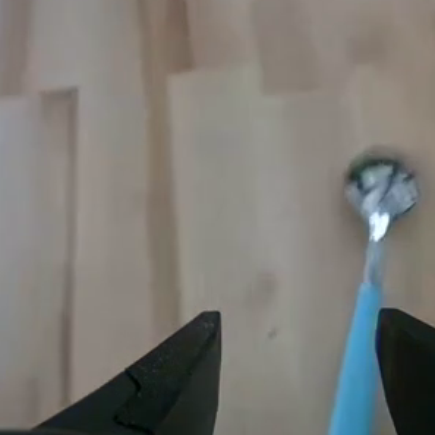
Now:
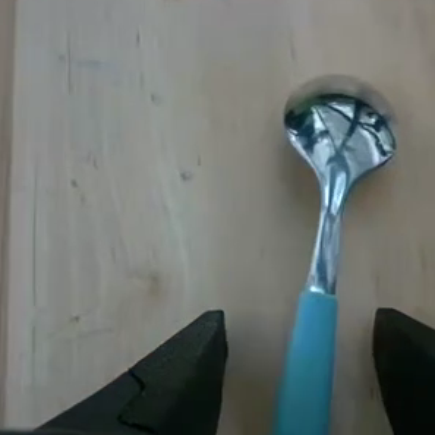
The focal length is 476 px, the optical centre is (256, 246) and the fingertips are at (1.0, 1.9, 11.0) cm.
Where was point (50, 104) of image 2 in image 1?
[194, 168]
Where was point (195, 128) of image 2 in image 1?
[285, 182]
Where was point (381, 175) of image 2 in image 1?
[409, 212]
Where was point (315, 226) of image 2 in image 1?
[366, 247]
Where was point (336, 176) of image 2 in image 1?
[382, 214]
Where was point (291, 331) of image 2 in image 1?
[352, 315]
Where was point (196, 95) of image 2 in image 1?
[285, 160]
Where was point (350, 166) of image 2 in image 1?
[391, 207]
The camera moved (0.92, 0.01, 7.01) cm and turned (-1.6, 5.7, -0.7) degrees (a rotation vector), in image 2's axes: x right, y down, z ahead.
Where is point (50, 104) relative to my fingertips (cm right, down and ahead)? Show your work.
In image 1: (194, 168)
Lens distortion: small
Corrected for the turn = (194, 168) rotated by (1.6, -5.7, 0.7) degrees = (146, 152)
Disparity in x = 146 - 50 = 96 px
Pixels from centre = 146 - 256 = -110 px
Depth = (focal length * move right - pixels from centre * move ahead) / disparity = (476 * 0.92 - (-110) * 7.01) / 96 = (437.92 - (-771.1)) / 96 = 1209.02 / 96 = 12.6 cm
Right of the camera = (x - centre x) * depth / focal length = (50 - 256) * 12.6 / 476 = -5.5 cm
Down from the camera = (y - centre y) * depth / focal length = (104 - 246) * 12.6 / 476 = -3.8 cm
From the fingertips = (right, down, depth) - fingertips = (-5.5, -3.8, 12.6) - (1.0, 1.9, 11.0) = (-6.5, -5.7, 1.6) cm
Is that point where the fingertips would close? no
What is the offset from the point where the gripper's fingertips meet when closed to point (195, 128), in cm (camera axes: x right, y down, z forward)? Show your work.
In image 1: (285, 182)
Lens distortion: small
Corrected for the turn = (285, 182) rotated by (1.6, -5.7, 0.7) degrees = (238, 169)
Disparity in x = 238 - 195 = 43 px
Pixels from centre = 238 - 256 = -18 px
Depth = (focal length * move right - pixels from centre * move ahead) / disparity = (476 * 0.92 - (-18) * 7.01) / 43 = (437.92 - (-126.18)) / 43 = 564.1 / 43 = 13.1 cm
Right of the camera = (x - centre x) * depth / focal length = (195 - 256) * 13.1 / 476 = -1.7 cm
Down from the camera = (y - centre y) * depth / focal length = (128 - 246) * 13.1 / 476 = -3.2 cm
From the fingertips = (right, down, depth) - fingertips = (-1.7, -3.2, 13.1) - (1.0, 1.9, 11.0) = (-2.7, -5.1, 2.1) cm
Is that point where the fingertips would close? no
